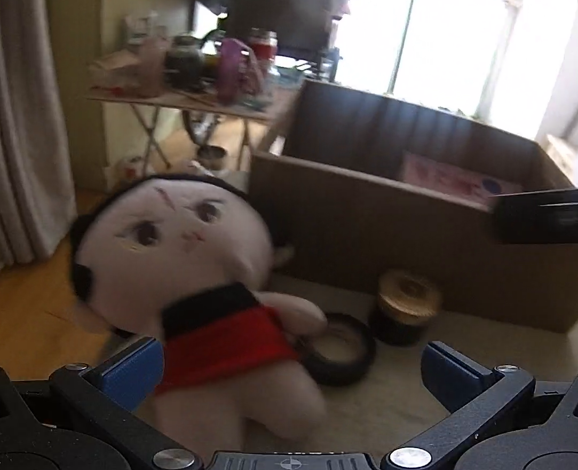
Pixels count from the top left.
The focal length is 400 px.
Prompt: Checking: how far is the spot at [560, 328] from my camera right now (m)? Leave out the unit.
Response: 0.341

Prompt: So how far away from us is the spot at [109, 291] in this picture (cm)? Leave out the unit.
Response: 23.0

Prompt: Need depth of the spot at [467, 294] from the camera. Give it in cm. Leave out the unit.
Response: 34.0

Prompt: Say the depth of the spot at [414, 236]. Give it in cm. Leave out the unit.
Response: 31.7

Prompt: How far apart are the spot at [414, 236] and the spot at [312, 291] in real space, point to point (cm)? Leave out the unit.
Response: 10.3

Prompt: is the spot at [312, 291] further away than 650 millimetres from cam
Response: No.

